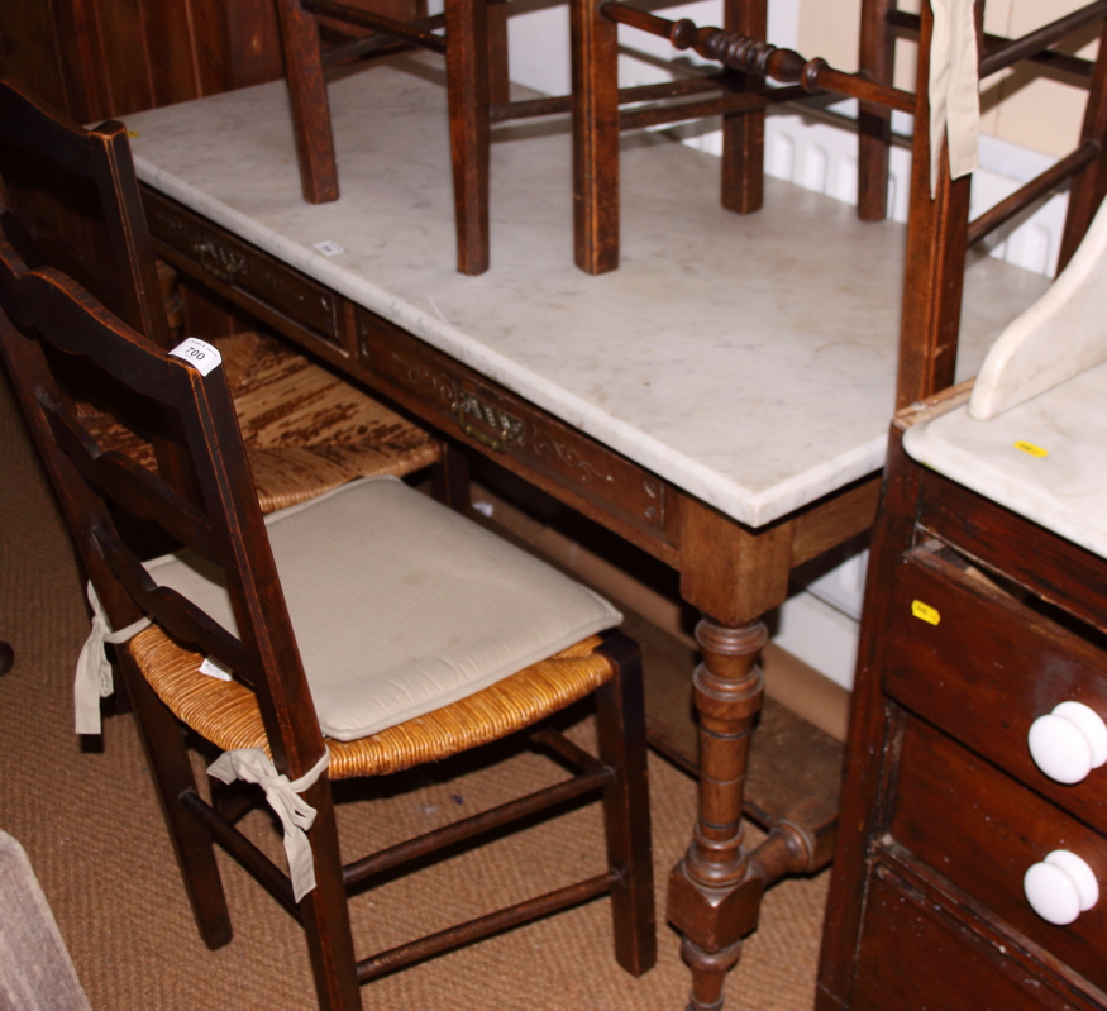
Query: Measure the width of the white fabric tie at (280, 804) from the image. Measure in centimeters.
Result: 6.5 cm, roughly.
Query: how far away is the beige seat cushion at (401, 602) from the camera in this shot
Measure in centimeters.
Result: Looks like 194.6 cm.
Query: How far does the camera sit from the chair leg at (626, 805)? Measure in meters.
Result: Depth: 2.036 m.
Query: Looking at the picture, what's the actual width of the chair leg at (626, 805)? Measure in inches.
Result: Best guess: 1.8 in.
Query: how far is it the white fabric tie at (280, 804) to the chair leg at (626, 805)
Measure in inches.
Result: I'd say 16.3 in.
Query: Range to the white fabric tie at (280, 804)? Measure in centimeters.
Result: It's roughly 178.1 cm from the lens.
